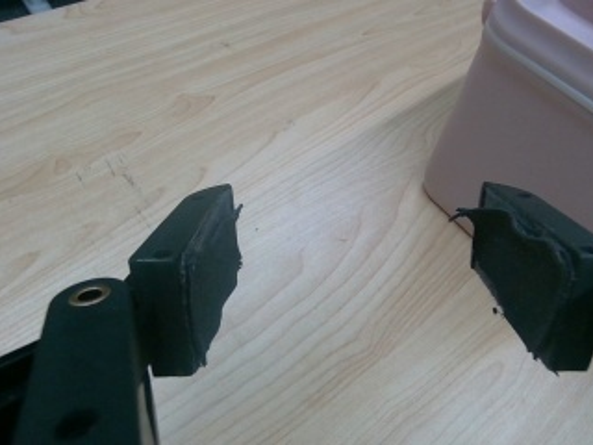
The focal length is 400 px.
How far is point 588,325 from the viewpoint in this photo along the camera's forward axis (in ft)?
0.24

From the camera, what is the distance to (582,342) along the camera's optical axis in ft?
0.24

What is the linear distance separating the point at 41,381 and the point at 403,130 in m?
0.32

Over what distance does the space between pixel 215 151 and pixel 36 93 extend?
15.4 cm

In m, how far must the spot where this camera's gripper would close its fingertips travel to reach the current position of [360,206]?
0.18

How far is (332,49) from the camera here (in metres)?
0.39

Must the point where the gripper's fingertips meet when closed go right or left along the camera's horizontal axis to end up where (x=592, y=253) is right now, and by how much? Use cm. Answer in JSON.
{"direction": "right", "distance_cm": 3.5}

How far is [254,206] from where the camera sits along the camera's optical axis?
0.931 ft

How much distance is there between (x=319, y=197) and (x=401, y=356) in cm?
12.2

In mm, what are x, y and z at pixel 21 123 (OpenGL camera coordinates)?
(-204, 74, -315)

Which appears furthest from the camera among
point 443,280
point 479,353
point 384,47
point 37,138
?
point 384,47

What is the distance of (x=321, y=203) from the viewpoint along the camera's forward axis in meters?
0.29

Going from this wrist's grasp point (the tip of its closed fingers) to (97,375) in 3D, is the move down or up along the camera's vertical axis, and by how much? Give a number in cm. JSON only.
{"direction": "down", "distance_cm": 1.9}

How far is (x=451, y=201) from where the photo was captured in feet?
0.89

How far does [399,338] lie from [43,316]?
0.671ft

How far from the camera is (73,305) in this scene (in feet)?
0.23

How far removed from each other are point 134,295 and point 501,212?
81 mm

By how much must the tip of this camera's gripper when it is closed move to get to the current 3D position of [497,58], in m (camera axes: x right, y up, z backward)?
(0.080, 0.083, -0.080)

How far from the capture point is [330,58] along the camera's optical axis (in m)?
0.38

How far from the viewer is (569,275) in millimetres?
70

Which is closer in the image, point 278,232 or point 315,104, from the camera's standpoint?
point 278,232

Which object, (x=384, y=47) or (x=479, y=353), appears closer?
(x=479, y=353)

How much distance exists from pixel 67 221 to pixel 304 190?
157mm

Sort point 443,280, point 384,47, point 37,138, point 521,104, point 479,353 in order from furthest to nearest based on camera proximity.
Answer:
point 384,47, point 37,138, point 443,280, point 479,353, point 521,104

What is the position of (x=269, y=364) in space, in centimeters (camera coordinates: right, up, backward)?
(-1.5, -8.0, -22.7)

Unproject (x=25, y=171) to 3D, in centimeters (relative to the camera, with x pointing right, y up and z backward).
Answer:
(-18.6, 3.5, -29.1)

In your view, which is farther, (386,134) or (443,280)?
(386,134)
